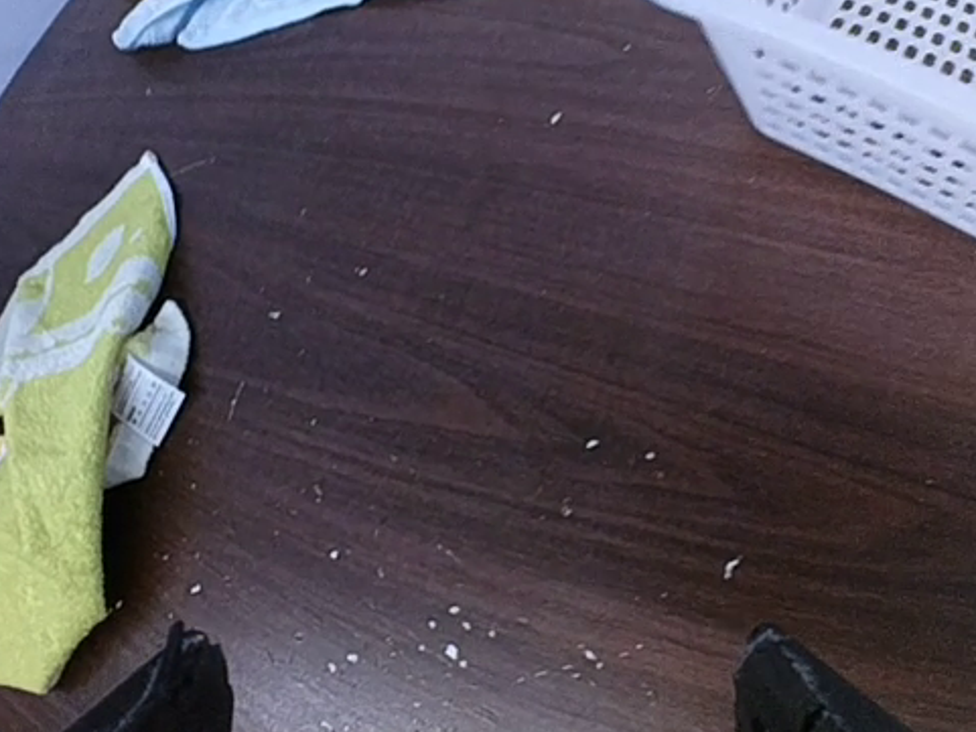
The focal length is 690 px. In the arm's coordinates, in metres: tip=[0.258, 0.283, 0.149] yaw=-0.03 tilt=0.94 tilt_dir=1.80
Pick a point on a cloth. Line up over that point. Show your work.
Cloth: pixel (21, 595)
Spot straight below the gripper: (617, 647)
Error right in the picture ≈ -0.269 m
Error up in the picture ≈ 0.007 m
Picture right, in the arm's axes = (cos(yaw), sin(yaw)) = (cos(-0.03), sin(-0.03)) = (1.000, -0.030)
Picture up, in the arm's axes = (-sin(yaw), cos(yaw)) = (0.030, 1.000)
Move = error right × picture right + error up × picture up = -0.269 × (1.000, -0.030) + 0.007 × (0.030, 1.000) = (-0.269, 0.015) m
Target = tip + move = (0.258, 0.283) + (-0.269, 0.015) = (-0.011, 0.298) m
Length of the move = √((-0.269)² + 0.015²) = 0.269 m
Lined up to begin with (within 0.02 m)? 0.269 ≥ 0.02, so no
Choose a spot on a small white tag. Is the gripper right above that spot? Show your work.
Small white tag: pixel (147, 402)
Spot straight below the gripper: (617, 647)
Error right in the picture ≈ -0.207 m
Error up in the picture ≈ 0.107 m
Picture right, in the arm's axes = (cos(yaw), sin(yaw)) = (cos(-0.03), sin(-0.03)) = (1.000, -0.030)
Picture up, in the arm's axes = (-sin(yaw), cos(yaw)) = (0.030, 1.000)
Move = error right × picture right + error up × picture up = -0.207 × (1.000, -0.030) + 0.107 × (0.030, 1.000) = (-0.204, 0.113) m
Target = tip + move = (0.258, 0.283) + (-0.204, 0.113) = (0.054, 0.396) m
Length of the move = √((-0.204)² + 0.113²) = 0.233 m
Lined up (within 0.02 m)? 0.233 ≥ 0.02, so no
